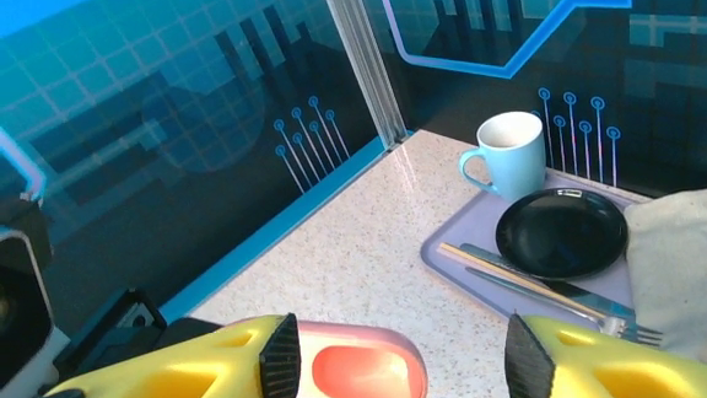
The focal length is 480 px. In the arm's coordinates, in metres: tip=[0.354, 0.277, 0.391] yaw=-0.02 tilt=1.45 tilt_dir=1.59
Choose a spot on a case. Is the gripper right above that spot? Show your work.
Case: pixel (356, 383)
Spot straight below the gripper: below the picture
Error right in the picture ≈ -0.019 m
Error up in the picture ≈ 0.011 m
Picture right, in the arm's axes = (cos(yaw), sin(yaw)) = (cos(-0.02), sin(-0.02)) = (1.000, -0.020)
Picture up, in the arm's axes = (-sin(yaw), cos(yaw)) = (0.020, 1.000)
Move = error right · picture right + error up · picture up = -0.019 · (1.000, -0.020) + 0.011 · (0.020, 1.000) = (-0.019, 0.011) m
Goal = tip + move = (0.354, 0.277) + (-0.019, 0.011) = (0.335, 0.288) m
Length of the move = √((-0.019)² + 0.011²) = 0.022 m
Lined up (within 0.02 m)? 0.022 ≥ 0.02, so no
